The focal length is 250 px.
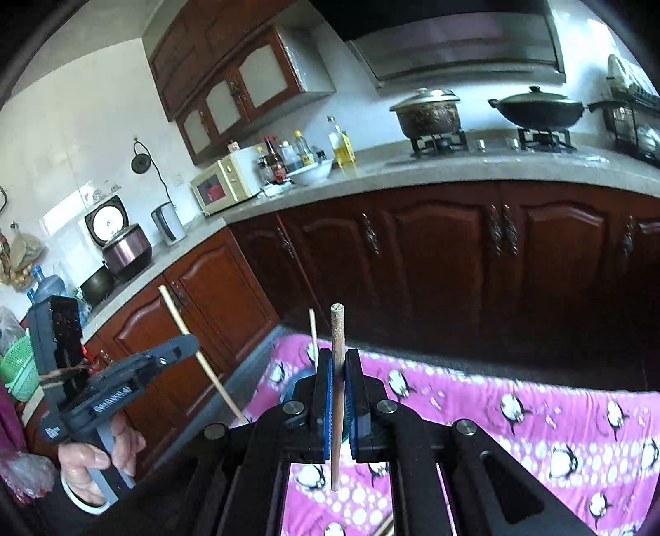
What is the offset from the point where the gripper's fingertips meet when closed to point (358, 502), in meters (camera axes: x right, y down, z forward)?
(0.037, 0.272, 0.151)

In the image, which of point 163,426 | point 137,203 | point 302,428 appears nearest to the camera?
point 302,428

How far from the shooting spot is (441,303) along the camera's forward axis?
2.732 feet

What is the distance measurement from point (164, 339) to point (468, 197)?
129.1 cm

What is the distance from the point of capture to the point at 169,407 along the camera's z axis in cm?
99.7

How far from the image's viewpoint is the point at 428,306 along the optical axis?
87.6 cm

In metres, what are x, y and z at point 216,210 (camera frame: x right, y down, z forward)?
(-0.739, -0.523, 1.442)

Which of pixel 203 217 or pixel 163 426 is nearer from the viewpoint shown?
pixel 163 426

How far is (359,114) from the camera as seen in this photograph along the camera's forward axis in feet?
3.395

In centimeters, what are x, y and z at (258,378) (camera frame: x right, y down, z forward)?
(-41.4, 47.4, 132.1)

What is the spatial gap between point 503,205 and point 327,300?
83.5 centimetres

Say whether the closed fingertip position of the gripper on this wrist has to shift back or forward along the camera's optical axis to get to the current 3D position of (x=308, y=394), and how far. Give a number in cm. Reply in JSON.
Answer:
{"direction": "back", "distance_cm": 4.2}

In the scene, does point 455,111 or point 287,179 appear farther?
point 287,179

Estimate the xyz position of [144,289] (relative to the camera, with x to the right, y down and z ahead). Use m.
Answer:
(-0.812, -0.017, 0.886)

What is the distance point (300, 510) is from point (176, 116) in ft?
6.763

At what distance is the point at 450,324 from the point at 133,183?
6.195 feet

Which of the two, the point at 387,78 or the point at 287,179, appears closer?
the point at 387,78

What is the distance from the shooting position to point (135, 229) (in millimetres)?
900

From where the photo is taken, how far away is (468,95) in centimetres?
71.1

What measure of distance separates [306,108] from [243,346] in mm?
1388

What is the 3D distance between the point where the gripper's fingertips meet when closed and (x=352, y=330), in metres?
1.100

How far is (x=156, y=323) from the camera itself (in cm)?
94.1

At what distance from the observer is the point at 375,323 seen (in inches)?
42.99

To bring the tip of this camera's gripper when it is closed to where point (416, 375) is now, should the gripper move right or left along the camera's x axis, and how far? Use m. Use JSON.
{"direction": "right", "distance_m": 0.135}

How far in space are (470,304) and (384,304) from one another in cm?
34.1

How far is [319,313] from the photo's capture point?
126.2cm

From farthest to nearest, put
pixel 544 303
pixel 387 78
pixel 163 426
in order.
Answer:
pixel 163 426 → pixel 387 78 → pixel 544 303
